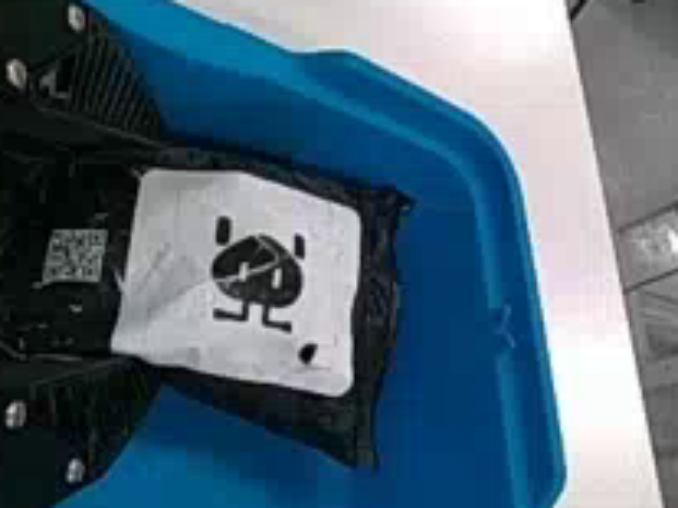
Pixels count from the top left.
**Question:** Estimate the camera's range to the slightly wrinkled white label located at x=329, y=276. I need it in inches. Leave out the unit.
**Answer:** 7.5

**Question:** Please tell me the depth of the flat black package located at x=18, y=306 as seen from the camera. I need it in inches. Leave out the unit.
**Answer:** 6.6

**Question:** Give me the direct distance from the flat black package located at x=18, y=306 to the surface at x=302, y=119. I need it in inches. Leave out the unit.
**Answer:** 3.6

**Question:** What's the z-distance of the surface at x=302, y=119 from the camera (inches)? Leave out the unit.
**Answer:** 8.2

